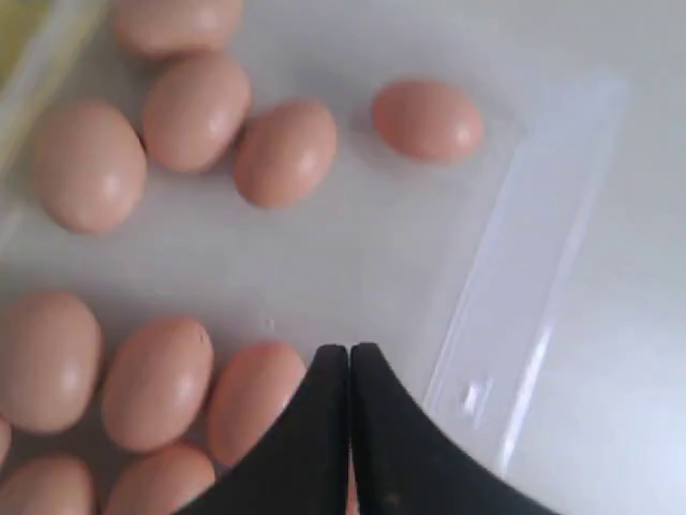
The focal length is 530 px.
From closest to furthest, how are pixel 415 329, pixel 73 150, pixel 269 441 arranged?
pixel 269 441 → pixel 73 150 → pixel 415 329

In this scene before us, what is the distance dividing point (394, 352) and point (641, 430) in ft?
0.578

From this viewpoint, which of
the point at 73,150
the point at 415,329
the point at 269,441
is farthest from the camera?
the point at 415,329

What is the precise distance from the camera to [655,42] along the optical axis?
1.195 feet

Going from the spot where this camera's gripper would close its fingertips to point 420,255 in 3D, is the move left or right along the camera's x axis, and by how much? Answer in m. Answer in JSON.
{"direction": "right", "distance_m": 0.042}

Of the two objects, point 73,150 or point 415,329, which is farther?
point 415,329

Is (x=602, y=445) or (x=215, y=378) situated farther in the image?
(x=602, y=445)

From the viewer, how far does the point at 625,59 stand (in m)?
0.354

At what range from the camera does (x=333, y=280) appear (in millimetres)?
276

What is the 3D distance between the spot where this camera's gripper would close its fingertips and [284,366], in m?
0.102

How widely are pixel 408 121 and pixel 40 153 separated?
152 millimetres

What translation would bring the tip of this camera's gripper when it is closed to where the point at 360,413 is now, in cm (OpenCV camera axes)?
(0.2, -0.3, -2.8)

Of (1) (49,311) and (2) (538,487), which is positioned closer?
(1) (49,311)

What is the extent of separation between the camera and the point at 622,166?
1.128ft

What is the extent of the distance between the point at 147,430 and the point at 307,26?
0.702 ft

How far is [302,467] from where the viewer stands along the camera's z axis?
0.233ft

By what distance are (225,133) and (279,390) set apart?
0.107 meters

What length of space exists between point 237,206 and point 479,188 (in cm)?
13.9

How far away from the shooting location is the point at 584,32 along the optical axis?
0.346 m

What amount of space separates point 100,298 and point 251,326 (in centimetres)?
7.1

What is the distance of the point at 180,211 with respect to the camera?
0.856 ft

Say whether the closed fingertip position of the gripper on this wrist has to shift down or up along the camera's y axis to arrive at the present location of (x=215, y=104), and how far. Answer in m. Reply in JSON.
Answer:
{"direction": "up", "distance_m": 0.087}

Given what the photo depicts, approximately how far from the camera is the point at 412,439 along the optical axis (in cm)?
7.8

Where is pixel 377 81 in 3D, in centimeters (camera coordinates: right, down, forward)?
(2.1, -8.7, 29.8)

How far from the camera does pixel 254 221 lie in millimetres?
268

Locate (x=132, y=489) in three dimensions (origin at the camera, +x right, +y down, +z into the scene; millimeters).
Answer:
(-81, 98, 207)

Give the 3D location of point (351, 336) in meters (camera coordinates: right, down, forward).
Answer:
(0.005, 0.053, 0.277)
